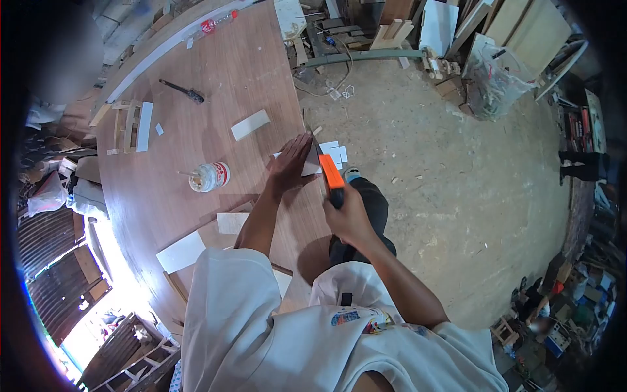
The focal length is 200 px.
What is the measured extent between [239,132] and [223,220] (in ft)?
0.89

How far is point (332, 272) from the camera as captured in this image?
48.1 centimetres

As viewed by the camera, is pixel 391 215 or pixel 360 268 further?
pixel 391 215

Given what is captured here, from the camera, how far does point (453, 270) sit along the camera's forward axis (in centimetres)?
156.4

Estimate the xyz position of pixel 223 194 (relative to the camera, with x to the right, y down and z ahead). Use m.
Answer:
(-0.329, -0.028, 0.598)

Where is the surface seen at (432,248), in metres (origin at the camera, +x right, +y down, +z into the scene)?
(0.897, 0.378, 1.466)

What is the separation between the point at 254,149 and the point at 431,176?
1.25 metres

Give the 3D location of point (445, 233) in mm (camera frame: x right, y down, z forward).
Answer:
(1016, 253, 1452)

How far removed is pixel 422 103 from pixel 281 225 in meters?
1.29

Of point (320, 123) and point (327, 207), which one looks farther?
point (320, 123)

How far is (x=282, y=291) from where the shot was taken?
2.164 ft

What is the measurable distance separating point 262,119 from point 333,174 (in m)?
0.33

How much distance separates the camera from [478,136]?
1.24 meters

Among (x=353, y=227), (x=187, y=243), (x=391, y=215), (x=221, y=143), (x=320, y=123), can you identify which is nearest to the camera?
(x=353, y=227)

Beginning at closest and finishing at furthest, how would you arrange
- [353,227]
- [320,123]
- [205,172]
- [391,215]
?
[353,227] → [205,172] → [320,123] → [391,215]

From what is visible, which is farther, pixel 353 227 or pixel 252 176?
pixel 252 176

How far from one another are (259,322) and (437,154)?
151.2 cm

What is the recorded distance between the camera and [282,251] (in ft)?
2.09

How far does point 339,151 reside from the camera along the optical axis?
1.785 ft

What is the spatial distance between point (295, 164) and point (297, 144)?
5.6 centimetres

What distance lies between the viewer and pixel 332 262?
1.701 ft

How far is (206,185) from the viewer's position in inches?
18.49

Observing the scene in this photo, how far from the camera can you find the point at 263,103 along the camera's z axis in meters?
0.53
